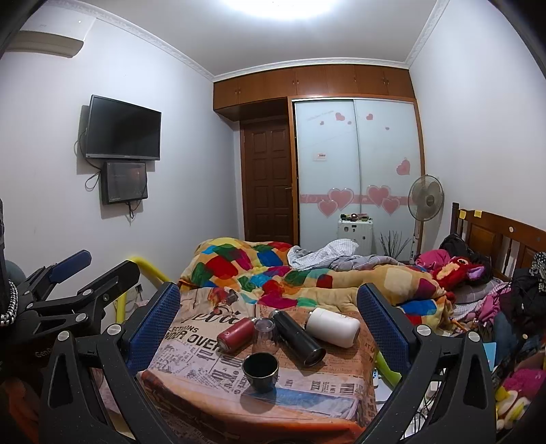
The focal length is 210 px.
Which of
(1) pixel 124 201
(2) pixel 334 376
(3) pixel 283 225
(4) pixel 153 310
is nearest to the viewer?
(4) pixel 153 310

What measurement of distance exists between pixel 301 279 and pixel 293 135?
1792mm

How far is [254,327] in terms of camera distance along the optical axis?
0.492 m

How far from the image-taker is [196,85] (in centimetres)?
202.4

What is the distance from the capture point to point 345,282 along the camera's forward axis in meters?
0.898

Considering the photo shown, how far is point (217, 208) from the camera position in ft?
8.942

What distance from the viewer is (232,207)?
3168 mm

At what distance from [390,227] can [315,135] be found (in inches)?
53.01

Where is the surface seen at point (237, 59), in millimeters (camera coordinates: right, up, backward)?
(-337, 1969, -1902)

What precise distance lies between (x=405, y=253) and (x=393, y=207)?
0.547 m

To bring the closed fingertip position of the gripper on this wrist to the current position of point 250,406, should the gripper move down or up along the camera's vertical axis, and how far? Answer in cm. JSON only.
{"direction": "down", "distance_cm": 33.9}

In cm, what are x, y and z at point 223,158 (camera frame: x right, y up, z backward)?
(-60.3, 94.4, -282.7)

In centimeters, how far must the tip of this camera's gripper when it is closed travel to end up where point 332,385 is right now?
41.5

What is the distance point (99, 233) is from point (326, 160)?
225.9 cm

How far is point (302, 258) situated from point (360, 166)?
56.44 inches

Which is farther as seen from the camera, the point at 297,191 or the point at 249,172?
the point at 249,172

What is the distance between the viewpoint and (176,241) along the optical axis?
1949 mm

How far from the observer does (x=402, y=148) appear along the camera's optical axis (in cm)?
189.6

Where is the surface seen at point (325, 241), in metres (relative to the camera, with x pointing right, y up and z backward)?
(0.681, -0.174, -2.384)

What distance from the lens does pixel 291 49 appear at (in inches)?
67.21

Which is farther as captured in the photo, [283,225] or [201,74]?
[283,225]

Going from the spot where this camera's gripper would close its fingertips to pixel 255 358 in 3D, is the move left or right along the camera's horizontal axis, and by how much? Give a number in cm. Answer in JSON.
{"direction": "left", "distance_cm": 2.4}

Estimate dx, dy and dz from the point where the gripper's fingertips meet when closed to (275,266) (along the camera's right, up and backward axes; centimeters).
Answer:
(5.3, -19.8, -108.7)

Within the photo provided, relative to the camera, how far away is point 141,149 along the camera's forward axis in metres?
1.361

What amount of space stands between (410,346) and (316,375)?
0.440m

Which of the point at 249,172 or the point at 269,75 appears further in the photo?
the point at 249,172

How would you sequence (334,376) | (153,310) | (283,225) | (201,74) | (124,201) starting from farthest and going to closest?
(283,225)
(201,74)
(124,201)
(334,376)
(153,310)
